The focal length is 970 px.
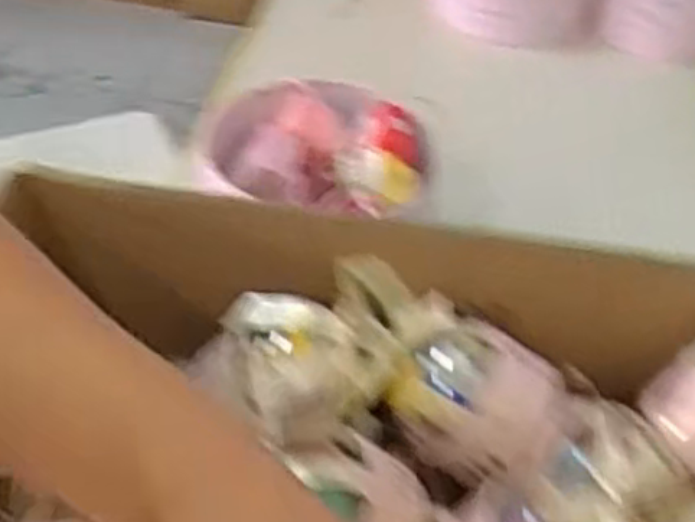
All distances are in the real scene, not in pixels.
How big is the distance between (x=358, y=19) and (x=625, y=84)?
0.396 meters

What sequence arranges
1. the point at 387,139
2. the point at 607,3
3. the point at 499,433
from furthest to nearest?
the point at 607,3, the point at 387,139, the point at 499,433

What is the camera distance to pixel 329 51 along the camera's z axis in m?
1.442

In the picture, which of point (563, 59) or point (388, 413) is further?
point (563, 59)

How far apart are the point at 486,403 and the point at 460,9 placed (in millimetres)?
998

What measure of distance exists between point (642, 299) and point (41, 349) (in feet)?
1.224

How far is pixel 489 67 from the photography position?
1420 millimetres

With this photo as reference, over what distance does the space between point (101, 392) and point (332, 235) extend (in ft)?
0.969

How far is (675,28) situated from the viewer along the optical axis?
1.344m

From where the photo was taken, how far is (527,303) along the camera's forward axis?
56.4 centimetres

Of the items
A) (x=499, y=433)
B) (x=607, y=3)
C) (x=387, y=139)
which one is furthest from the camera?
(x=607, y=3)

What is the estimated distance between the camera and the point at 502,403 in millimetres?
515

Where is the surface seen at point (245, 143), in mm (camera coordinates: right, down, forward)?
(-96, -111, 916)

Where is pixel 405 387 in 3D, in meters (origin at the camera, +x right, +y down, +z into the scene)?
(0.032, 0.069, 0.531)

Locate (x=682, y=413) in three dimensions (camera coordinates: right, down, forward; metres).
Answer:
(0.179, 0.082, 0.515)

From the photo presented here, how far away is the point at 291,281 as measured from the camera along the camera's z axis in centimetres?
55.8

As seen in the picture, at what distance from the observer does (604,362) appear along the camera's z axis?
57.9 cm

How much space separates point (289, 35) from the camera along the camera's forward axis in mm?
1476

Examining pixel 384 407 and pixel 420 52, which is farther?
pixel 420 52

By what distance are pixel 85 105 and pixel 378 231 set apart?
244.4 cm

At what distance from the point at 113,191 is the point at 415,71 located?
926 millimetres

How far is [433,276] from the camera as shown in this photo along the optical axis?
0.559 m

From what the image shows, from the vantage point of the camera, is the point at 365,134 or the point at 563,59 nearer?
the point at 365,134
